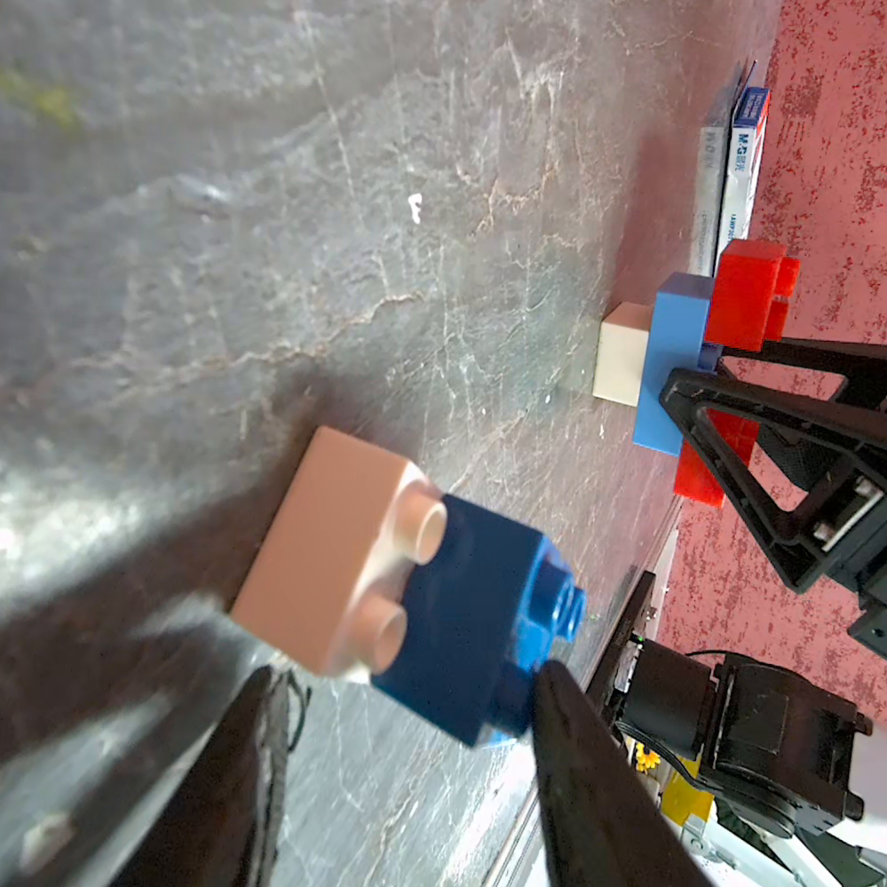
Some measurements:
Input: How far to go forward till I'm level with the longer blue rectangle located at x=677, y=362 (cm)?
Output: 14
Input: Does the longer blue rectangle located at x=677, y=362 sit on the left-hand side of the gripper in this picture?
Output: no
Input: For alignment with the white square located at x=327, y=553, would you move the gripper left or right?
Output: left
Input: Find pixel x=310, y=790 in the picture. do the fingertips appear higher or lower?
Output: higher
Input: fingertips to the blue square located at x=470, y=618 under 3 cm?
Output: yes
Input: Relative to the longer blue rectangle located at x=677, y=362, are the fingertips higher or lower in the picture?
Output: lower
